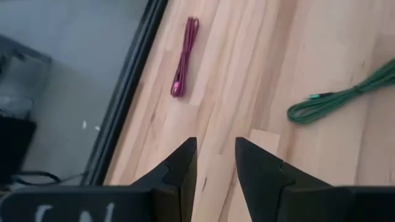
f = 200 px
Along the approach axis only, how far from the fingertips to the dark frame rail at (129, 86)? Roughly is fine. ~31 centimetres
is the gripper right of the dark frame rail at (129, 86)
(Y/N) Y
